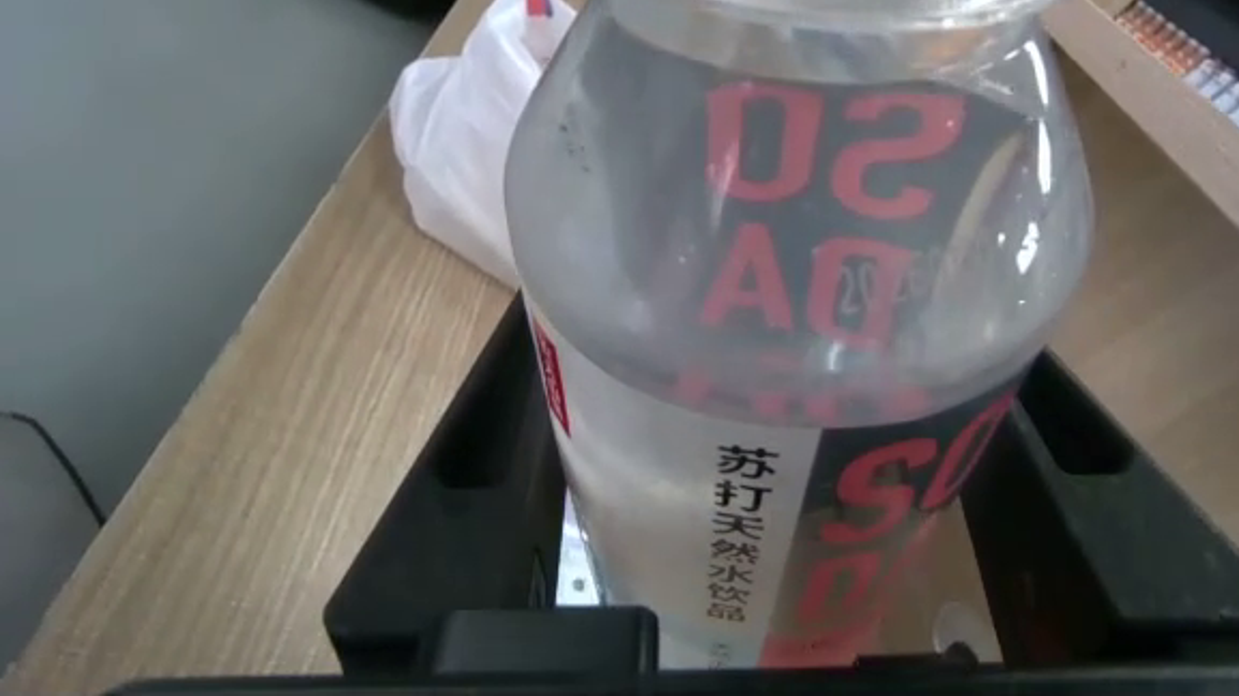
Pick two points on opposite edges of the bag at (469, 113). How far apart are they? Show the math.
Physical span: about 12.1 cm
Opposite edges: (442, 243), (493, 3)
Span in pixels = sqrt((493 - 442)^2 + (243 - 3)^2) = 245 px
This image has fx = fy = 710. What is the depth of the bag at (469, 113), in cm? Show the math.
Distance from the camera = focal length * physical span / span in pixels = 710 * 12.1 / 245 = 35.1 cm
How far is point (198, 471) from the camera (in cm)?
22.9
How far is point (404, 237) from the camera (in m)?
0.349
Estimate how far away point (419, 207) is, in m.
0.349
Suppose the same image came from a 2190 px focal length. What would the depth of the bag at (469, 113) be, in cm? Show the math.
Distance from the camera = focal length * physical span / span in pixels = 2190 * 12.1 / 245 = 108.2 cm
